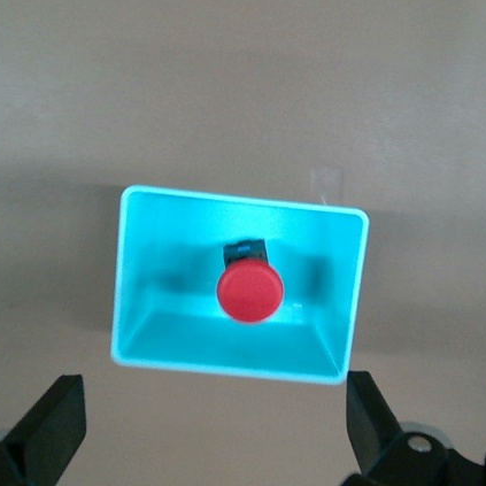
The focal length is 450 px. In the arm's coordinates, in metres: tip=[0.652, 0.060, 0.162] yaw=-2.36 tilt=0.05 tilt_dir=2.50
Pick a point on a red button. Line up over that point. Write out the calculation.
Red button: at (248, 287)
Going straight down, the gripper lands at: (226, 303)
Offset right in the image ≈ 0.012 m
Offset up in the image ≈ 0.009 m
Image right, in the arm's axes = (cos(yaw), sin(yaw)) = (cos(-2.36), sin(-2.36)) = (-0.710, -0.704)
Image up, in the arm's axes = (-sin(yaw), cos(yaw)) = (0.704, -0.710)
Move = offset right × image right + offset up × image up = 0.012 × (-0.710, -0.704) + 0.009 × (0.704, -0.710) = (-0.002, -0.015) m
Goal = tip + move = (0.652, 0.060) + (-0.002, -0.015) = (0.650, 0.045) m
Length of the move = √((-0.002)² + (-0.015)²) = 0.015 m
Lined up already (within 0.02 m)? 0.015 < 0.02, so yes
